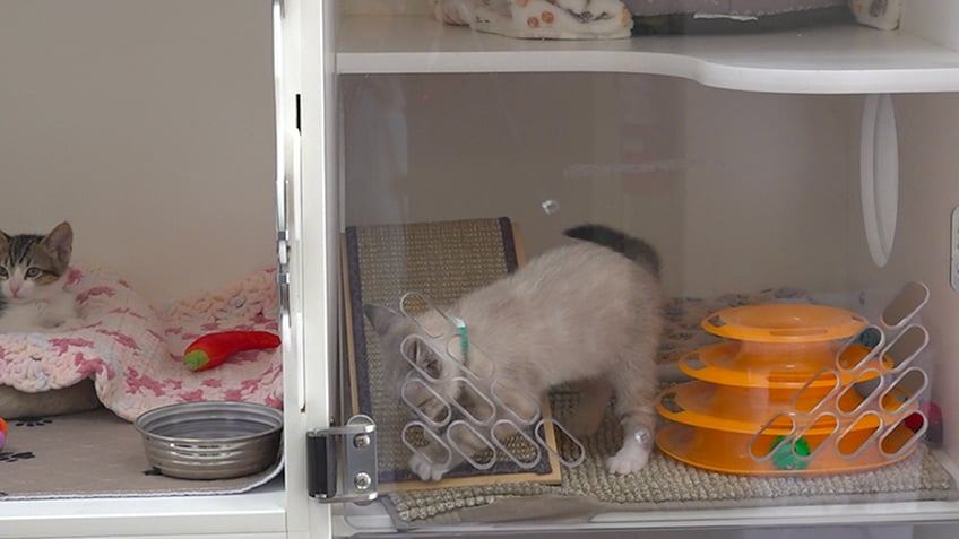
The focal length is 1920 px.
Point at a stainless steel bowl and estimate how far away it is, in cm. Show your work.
Pixel: (212, 438)
Opposite edges: (144, 440), (279, 437)
Size in the image = sqrt((279 - 144)^2 + (440 - 437)^2) = 135 px
Physical size: about 12.8 cm
Distance = focal length * physical size / size in the image = 1920 * 12.8 / 135 = 182.0 cm
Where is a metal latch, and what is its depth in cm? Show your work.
Pixel: (343, 461)
Opposite edges: (333, 502), (355, 416)
Size in the image = sqrt((355 - 333)^2 + (502 - 416)^2) = 89 px
Physical size: about 8.0 cm
Distance = focal length * physical size / size in the image = 1920 * 8.0 / 89 = 172.6 cm
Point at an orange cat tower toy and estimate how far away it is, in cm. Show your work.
Pixel: (794, 394)
Opposite edges: (658, 403), (925, 385)
Size in the image = sqrt((925 - 658)^2 + (403 - 385)^2) = 268 px
Physical size: about 25.0 cm
Distance = focal length * physical size / size in the image = 1920 * 25.0 / 268 = 179.1 cm
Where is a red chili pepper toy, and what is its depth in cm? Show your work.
Pixel: (225, 347)
Opposite edges: (183, 357), (275, 335)
Size in the image = sqrt((275 - 183)^2 + (357 - 335)^2) = 95 px
Physical size: about 10.4 cm
Distance = focal length * physical size / size in the image = 1920 * 10.4 / 95 = 210.2 cm
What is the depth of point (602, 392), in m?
1.784
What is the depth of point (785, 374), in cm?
178.6
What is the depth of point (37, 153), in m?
2.326
